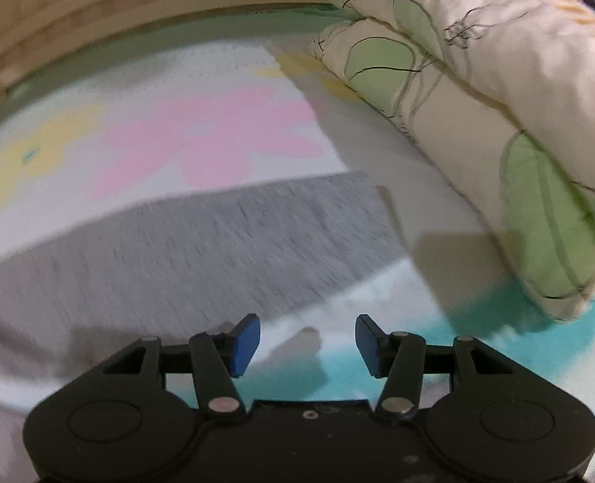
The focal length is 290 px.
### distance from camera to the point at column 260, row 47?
51.0 centimetres.

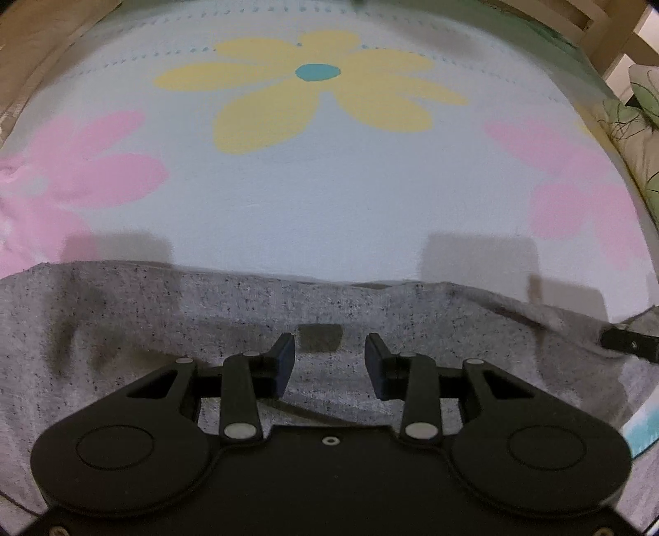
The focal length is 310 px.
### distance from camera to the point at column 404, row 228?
23.7 centimetres.

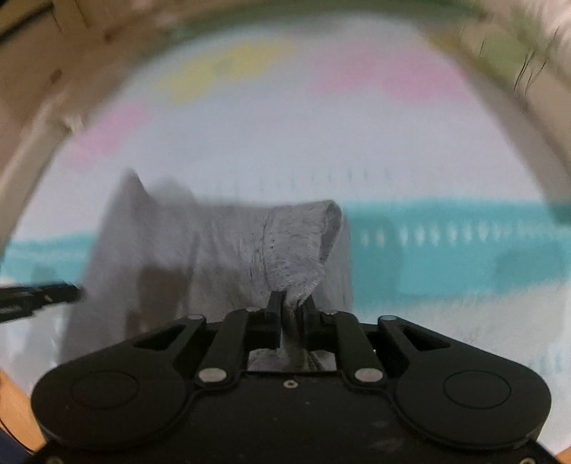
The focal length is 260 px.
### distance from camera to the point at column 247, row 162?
32.8 centimetres.

